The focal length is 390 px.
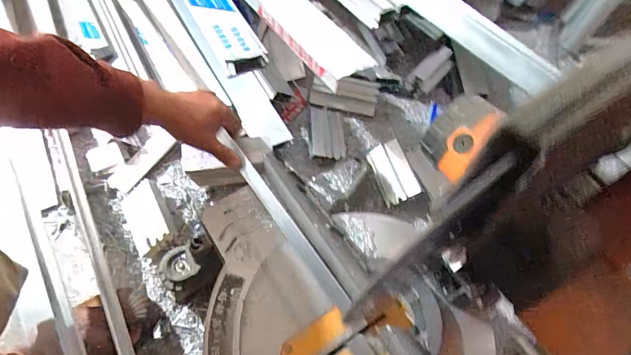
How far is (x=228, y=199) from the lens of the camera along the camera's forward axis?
0.54m

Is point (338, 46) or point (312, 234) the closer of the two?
point (312, 234)

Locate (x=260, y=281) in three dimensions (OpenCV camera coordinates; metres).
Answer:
(-0.068, 0.128, 0.484)

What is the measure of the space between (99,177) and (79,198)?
0.06 meters

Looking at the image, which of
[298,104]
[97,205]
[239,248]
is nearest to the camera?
[239,248]

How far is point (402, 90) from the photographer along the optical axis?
2.637 ft

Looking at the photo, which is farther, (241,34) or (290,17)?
(290,17)

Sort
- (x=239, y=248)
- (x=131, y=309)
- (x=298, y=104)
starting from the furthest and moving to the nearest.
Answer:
(x=298, y=104)
(x=131, y=309)
(x=239, y=248)

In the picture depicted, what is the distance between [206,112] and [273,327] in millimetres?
291

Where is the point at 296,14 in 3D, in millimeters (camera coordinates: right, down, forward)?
(-39, -340, 821)

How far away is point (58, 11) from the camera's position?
100.7 centimetres

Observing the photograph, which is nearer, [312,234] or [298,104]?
[312,234]

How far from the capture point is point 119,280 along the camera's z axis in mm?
617

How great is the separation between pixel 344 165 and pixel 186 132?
0.25 m

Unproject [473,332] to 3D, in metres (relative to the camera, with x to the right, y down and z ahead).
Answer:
(0.194, 0.190, 0.482)

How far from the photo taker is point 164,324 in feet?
1.90

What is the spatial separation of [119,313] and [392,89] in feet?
2.06

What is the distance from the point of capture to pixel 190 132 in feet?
1.70

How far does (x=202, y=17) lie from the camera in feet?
2.06

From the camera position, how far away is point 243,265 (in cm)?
49.5

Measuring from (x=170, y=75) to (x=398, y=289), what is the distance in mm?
684

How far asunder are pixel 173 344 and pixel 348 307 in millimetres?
280

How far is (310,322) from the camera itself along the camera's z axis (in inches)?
18.22
